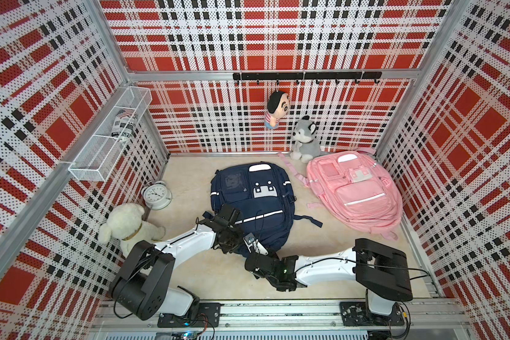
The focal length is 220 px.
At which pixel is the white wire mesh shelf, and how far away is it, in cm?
(96, 162), 69.6 cm
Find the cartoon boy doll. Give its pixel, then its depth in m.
(278, 101), 0.918 m
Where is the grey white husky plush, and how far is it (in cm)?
(305, 145), 112.8 cm
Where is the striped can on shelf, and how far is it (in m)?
(124, 123), 0.761 m
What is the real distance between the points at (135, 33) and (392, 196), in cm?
123.0
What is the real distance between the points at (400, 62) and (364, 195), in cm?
56.1
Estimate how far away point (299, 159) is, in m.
1.197
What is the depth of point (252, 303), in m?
0.785
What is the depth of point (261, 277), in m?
0.634
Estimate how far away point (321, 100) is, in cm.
104.5
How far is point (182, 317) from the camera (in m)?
0.626
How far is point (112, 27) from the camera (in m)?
0.795
